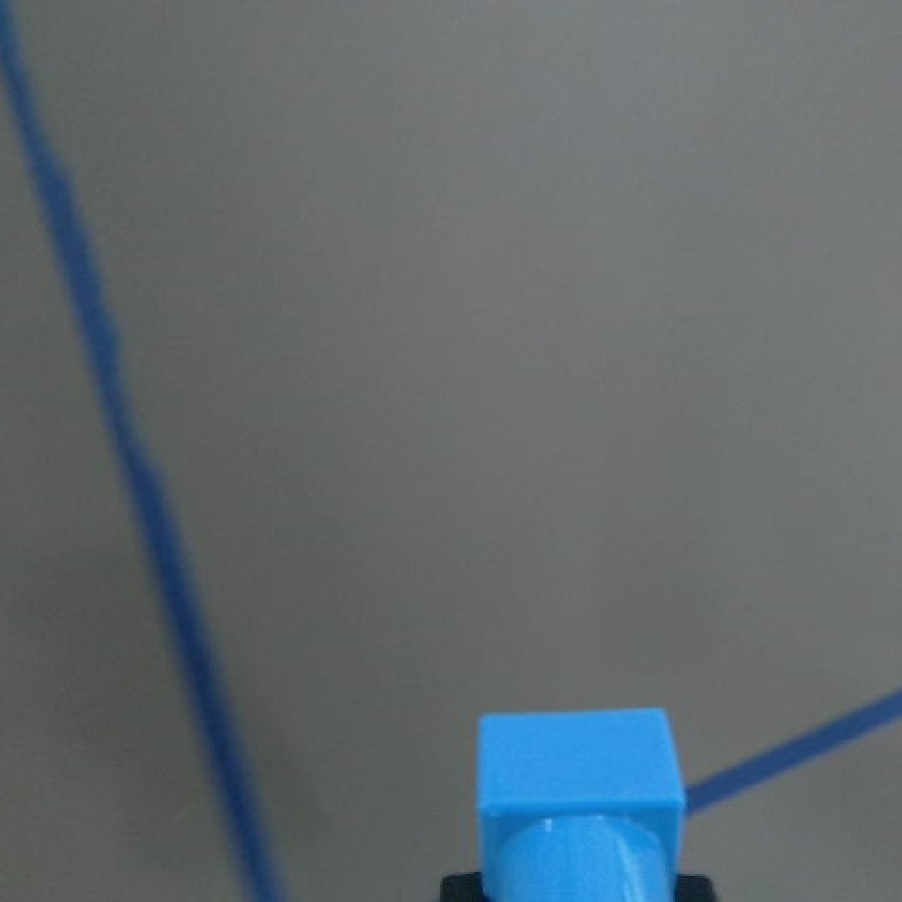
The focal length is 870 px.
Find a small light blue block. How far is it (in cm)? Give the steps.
Position in the image: (596, 762)
Endpoints: (478, 803), (682, 790)
Size in pixels = sqrt((682 - 478)^2 + (803 - 790)^2) = 204 px
True size ≈ 3.6 cm
Depth = focal length * true size / size in pixels = 870 * 3.6 / 204 = 15.4 cm
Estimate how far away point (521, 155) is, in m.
0.35
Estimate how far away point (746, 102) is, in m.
0.39
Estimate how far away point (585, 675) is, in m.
0.35
